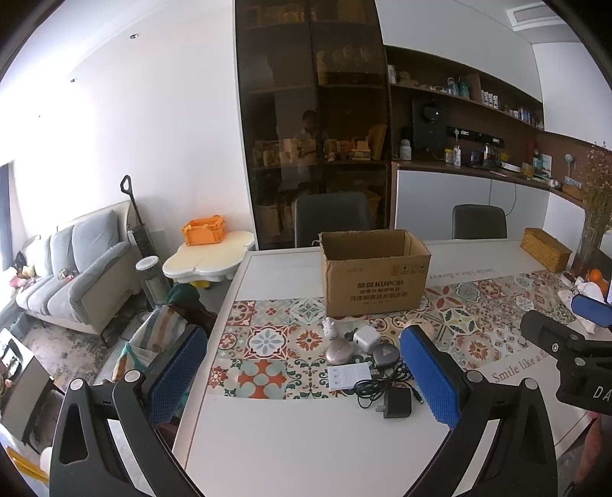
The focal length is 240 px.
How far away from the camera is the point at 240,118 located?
108.6cm

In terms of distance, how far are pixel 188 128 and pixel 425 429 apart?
1987 mm

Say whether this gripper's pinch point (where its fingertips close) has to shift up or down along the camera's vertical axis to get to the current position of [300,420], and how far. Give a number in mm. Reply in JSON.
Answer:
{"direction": "down", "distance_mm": 223}

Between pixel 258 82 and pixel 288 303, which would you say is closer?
pixel 288 303

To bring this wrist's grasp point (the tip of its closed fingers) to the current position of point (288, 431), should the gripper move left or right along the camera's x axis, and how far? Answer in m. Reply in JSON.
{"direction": "left", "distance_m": 0.023}

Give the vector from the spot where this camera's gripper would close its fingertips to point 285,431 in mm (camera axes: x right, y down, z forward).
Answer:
(-28, 235, 169)

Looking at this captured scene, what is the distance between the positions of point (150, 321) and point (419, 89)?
1727mm

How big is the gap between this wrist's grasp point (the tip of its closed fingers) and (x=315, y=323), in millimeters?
405

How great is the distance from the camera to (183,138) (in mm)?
1433

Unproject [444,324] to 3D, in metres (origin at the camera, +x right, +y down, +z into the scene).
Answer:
(0.326, 0.149, 0.460)

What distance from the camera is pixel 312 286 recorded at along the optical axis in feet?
2.123

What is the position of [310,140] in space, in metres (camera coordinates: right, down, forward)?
(0.036, -0.676, 1.215)

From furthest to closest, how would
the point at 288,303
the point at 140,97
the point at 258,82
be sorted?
1. the point at 140,97
2. the point at 258,82
3. the point at 288,303

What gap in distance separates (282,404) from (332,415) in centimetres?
8.6

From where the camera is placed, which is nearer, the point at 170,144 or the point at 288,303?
the point at 288,303

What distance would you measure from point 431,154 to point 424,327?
4.773ft

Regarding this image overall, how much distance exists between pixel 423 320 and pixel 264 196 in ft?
3.897

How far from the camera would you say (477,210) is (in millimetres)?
826

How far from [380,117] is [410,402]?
1375mm

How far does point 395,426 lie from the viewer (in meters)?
0.283

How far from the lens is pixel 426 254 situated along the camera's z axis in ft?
1.453

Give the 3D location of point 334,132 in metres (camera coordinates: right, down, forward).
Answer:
(0.197, -0.805, 1.316)

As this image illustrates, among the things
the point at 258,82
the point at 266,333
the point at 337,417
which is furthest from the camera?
the point at 258,82

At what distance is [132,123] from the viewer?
1.321 meters

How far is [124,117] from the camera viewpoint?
1284 millimetres

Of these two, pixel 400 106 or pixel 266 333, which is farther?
pixel 400 106

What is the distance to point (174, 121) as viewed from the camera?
136.0 cm
